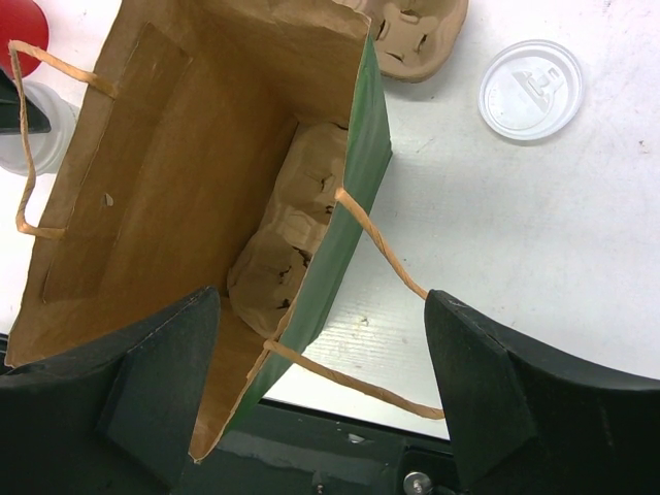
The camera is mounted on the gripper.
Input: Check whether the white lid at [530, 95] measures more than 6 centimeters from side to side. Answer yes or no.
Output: yes
